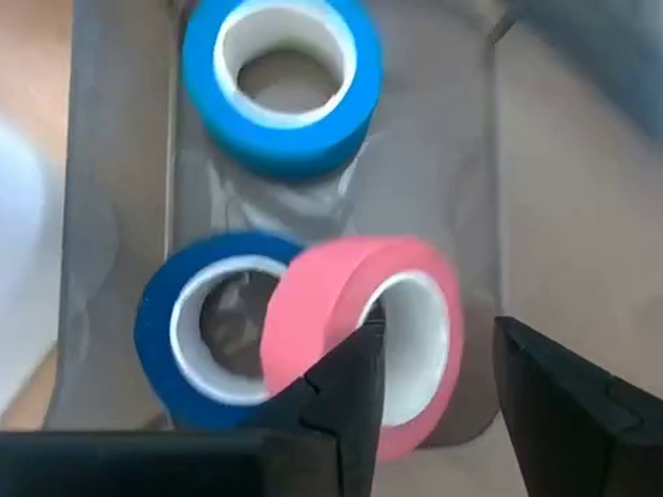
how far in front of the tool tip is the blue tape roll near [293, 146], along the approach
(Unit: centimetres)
approx. 4.8 cm
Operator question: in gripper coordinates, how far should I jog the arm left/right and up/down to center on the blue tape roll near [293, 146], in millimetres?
41 mm to the left / 38 mm up
